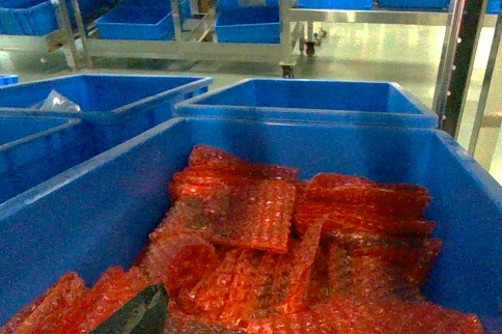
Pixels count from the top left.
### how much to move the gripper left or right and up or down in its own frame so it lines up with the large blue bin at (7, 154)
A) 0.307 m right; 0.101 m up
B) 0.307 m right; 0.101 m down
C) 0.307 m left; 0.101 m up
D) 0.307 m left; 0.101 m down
D)

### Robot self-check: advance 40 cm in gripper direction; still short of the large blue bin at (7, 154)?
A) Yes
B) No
B)

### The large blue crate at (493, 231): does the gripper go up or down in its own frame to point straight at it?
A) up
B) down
B)

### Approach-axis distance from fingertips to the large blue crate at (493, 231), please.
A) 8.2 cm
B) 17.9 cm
B)

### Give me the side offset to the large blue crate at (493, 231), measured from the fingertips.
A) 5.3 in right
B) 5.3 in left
A)

